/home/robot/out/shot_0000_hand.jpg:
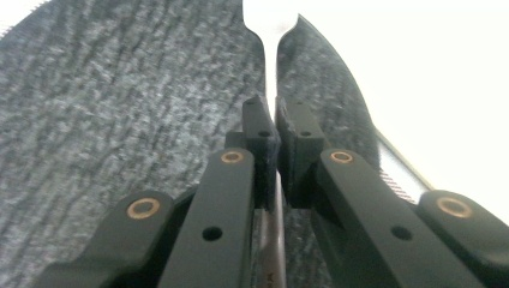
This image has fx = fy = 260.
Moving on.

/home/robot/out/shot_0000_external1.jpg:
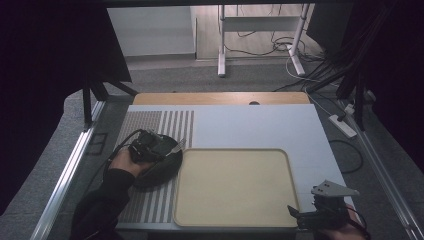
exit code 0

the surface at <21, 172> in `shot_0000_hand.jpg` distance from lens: 0.127m.
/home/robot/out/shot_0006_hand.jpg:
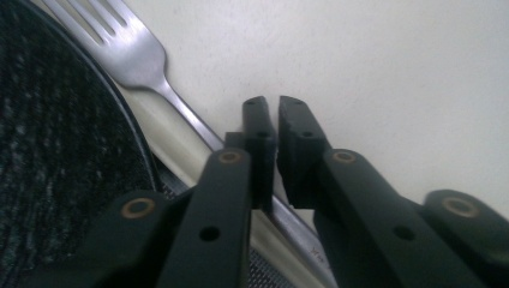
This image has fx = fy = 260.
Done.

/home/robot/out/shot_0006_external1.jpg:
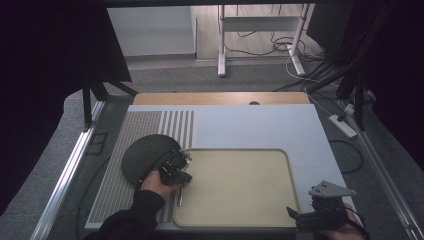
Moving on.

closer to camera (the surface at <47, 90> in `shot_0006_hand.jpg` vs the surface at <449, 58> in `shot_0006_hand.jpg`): The surface at <47, 90> in `shot_0006_hand.jpg`.
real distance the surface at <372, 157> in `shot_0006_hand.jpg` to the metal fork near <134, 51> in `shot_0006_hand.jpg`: 0.111m.
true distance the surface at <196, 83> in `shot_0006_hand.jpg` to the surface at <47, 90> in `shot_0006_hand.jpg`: 0.051m.
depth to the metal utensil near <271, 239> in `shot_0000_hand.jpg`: 0.094m.
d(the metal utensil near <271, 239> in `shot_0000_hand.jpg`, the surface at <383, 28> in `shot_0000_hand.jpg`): 0.143m.
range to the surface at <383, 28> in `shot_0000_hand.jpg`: 0.158m.
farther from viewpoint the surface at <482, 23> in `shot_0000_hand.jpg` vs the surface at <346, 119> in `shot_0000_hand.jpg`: The surface at <482, 23> in `shot_0000_hand.jpg`.
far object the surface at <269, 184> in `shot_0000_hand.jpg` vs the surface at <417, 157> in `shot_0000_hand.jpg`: The surface at <417, 157> in `shot_0000_hand.jpg`.
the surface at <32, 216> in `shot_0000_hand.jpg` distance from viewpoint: 0.127m.
